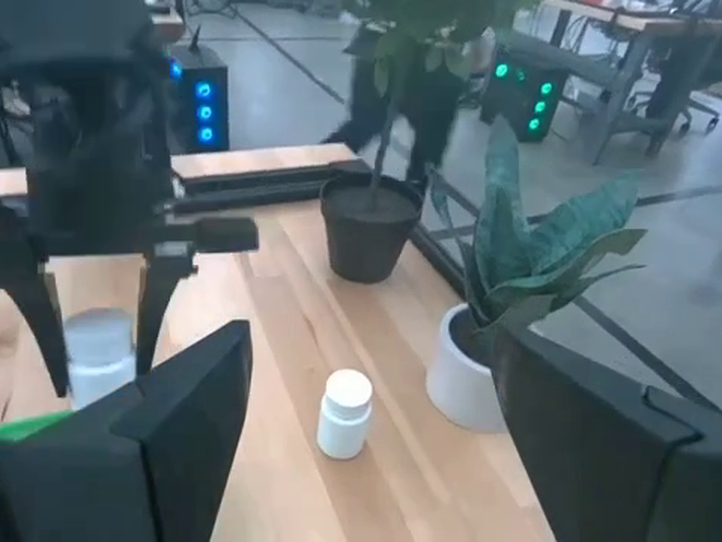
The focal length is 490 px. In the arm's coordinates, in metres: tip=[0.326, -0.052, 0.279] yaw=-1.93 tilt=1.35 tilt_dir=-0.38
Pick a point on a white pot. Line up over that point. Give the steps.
White pot: at (462, 392)
Going straight down, the gripper lands: below the picture
Gap right in the picture ≈ 0.126 m
Gap up in the picture ≈ 0.218 m
Picture right, in the arm's axes = (cos(yaw), sin(yaw)) = (cos(-1.93), sin(-1.93)) = (-0.352, -0.936)
Picture up, in the arm's axes = (-sin(yaw), cos(yaw)) = (0.936, -0.352)
Move = gap right × picture right + gap up × picture up = 0.126 × (-0.352, -0.936) + 0.218 × (0.936, -0.352) = (0.160, -0.195) m
Goal = tip + move = (0.326, -0.052) + (0.160, -0.195) = (0.486, -0.247) m
Length of the move = √(0.160² + (-0.195)²) = 0.252 m
Lined up to begin with (within 0.02 m)? 0.252 ≥ 0.02, so no
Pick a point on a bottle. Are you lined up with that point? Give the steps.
Bottle: at (345, 405)
Going straight down, the gripper lands: below the picture
Gap right in the picture ≈ 0.019 m
Gap up in the picture ≈ 0.175 m
Picture right, in the arm's axes = (cos(yaw), sin(yaw)) = (cos(-1.93), sin(-1.93)) = (-0.352, -0.936)
Picture up, in the arm's axes = (-sin(yaw), cos(yaw)) = (0.936, -0.352)
Move = gap right × picture right + gap up × picture up = 0.019 × (-0.352, -0.936) + 0.175 × (0.936, -0.352) = (0.157, -0.079) m
Goal = tip + move = (0.326, -0.052) + (0.157, -0.079) = (0.483, -0.131) m
Length of the move = √(0.157² + (-0.079)²) = 0.176 m
Lined up (within 0.02 m)? 0.176 ≥ 0.02, so no
